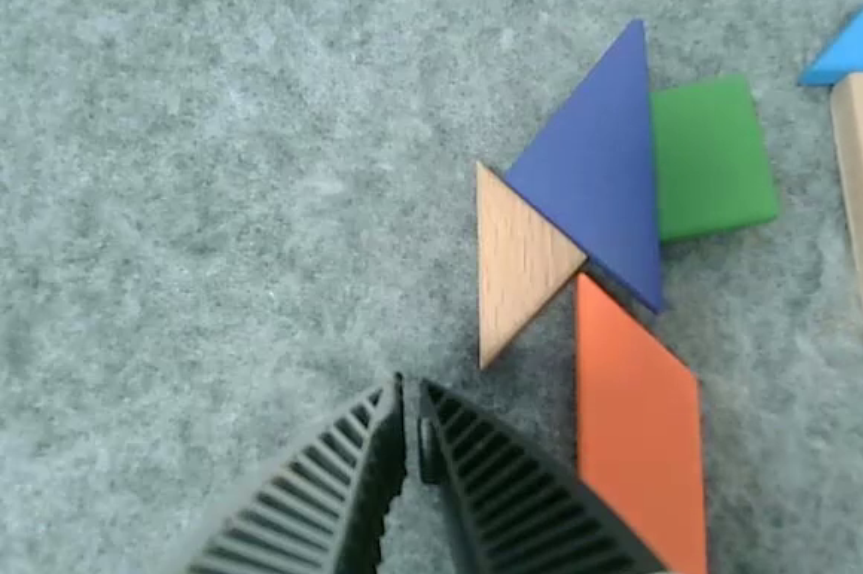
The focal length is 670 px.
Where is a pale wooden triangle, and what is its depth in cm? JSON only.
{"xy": [527, 258], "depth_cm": 13.6}
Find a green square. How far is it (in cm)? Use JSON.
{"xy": [711, 165], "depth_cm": 14.2}
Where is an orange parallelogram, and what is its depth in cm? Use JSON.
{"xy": [640, 408], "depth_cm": 12.8}
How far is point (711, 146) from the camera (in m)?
0.143
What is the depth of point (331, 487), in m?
0.099
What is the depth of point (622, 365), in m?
0.130
